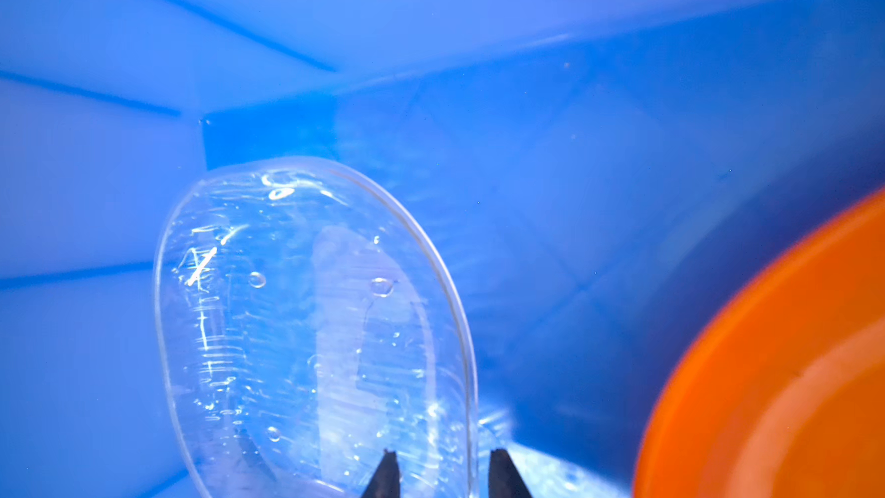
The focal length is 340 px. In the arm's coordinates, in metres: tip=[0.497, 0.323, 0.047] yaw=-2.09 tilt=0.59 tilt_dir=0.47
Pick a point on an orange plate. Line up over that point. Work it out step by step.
Orange plate: at (777, 492)
Where the gripper would land: (463, 437)
Offset right in the picture: about 0.072 m
Offset up in the picture: about 0.015 m (as if seen from straight overhead; perspective puts the point's pixel below the landing spot)
Picture right, in the arm's axes = (cos(yaw), sin(yaw)) = (cos(-2.09), sin(-2.09)) = (-0.496, -0.868)
Picture up, in the arm's axes = (-sin(yaw), cos(yaw)) = (0.868, -0.496)
Move = offset right * picture right + offset up * picture up = 0.072 * (-0.496, -0.868) + 0.015 * (0.868, -0.496) = (-0.023, -0.070) m
Target = tip + move = (0.497, 0.323) + (-0.023, -0.070) = (0.474, 0.253) m
Distance to move = sqrt((-0.023)^2 + (-0.070)^2) = 0.074 m
Already lined up (within 0.02 m)? 0.074 >= 0.02, so no
